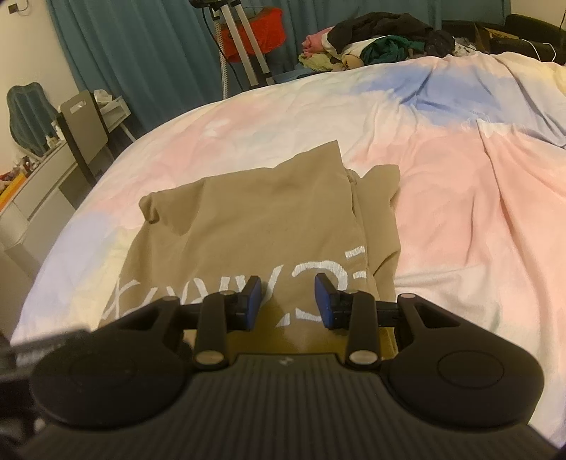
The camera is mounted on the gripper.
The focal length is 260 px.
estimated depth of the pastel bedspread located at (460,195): 22 cm
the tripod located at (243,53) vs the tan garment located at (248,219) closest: the tan garment
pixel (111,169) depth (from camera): 52 cm
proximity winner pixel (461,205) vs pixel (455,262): pixel (455,262)
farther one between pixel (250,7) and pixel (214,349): pixel (250,7)
